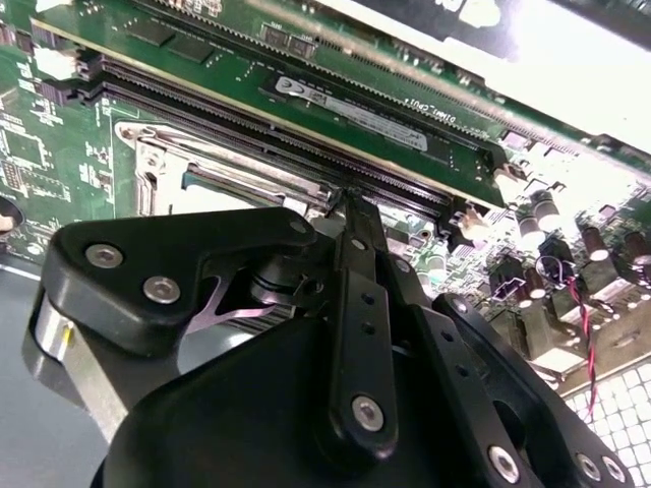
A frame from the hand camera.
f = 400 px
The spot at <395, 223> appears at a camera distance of 17.1 cm.
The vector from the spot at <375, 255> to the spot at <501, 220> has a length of 6.6 cm.
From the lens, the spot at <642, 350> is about 15.0 cm away.
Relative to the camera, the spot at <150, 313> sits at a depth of 6.7 cm.
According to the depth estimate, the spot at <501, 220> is 16.0 cm from the camera.
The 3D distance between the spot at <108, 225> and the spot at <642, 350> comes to 18.3 cm.
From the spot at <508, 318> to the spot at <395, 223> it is 8.0 cm.
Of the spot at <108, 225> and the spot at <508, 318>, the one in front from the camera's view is the spot at <108, 225>.
